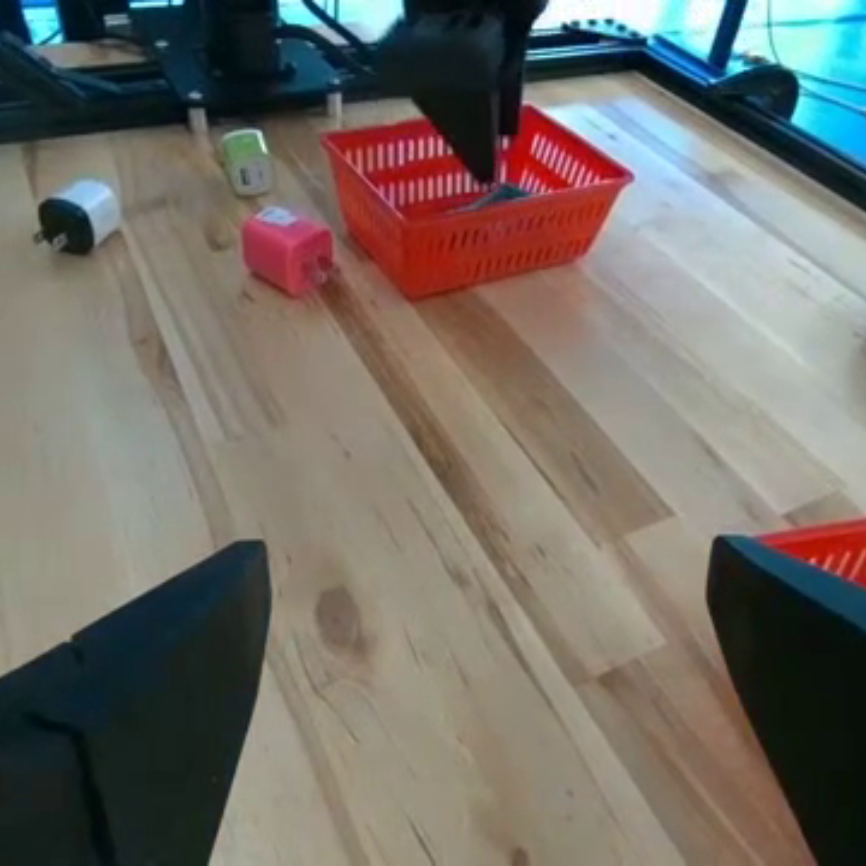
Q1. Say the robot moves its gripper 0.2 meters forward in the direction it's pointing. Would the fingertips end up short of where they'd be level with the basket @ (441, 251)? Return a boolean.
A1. true

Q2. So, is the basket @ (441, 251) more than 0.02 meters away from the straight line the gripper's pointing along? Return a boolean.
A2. false

